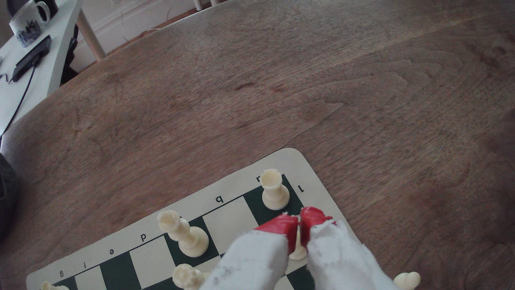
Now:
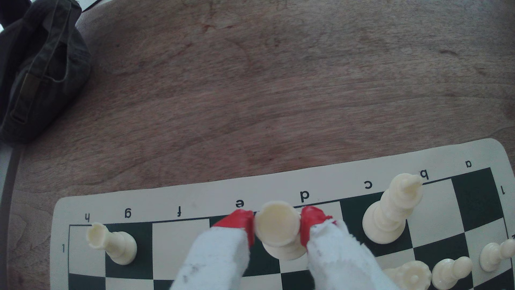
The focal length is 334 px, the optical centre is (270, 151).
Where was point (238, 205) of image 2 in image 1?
[111, 252]
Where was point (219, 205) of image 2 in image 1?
[102, 255]
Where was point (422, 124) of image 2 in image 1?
[216, 161]
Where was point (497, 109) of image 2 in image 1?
[294, 117]
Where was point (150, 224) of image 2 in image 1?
[74, 277]
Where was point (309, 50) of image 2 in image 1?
[136, 131]
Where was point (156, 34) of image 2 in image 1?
[49, 146]
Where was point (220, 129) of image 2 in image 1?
[93, 207]
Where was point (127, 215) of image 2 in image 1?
[61, 275]
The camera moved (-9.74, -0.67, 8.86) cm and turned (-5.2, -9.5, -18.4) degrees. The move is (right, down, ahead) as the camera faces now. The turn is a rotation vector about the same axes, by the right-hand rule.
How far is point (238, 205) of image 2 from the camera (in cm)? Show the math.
In image 1: (111, 252)
Lens distortion: too large to triangulate
Estimated depth ≈ 18.8 cm
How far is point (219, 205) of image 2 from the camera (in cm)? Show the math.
In image 1: (102, 255)
Lens distortion: too large to triangulate
Estimated depth ≈ 19.0 cm
